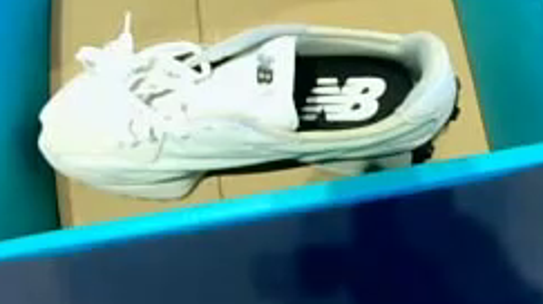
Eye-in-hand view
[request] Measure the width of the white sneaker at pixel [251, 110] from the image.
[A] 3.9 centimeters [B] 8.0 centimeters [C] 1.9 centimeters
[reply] B
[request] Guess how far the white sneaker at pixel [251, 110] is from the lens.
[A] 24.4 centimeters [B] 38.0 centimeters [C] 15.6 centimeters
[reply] A
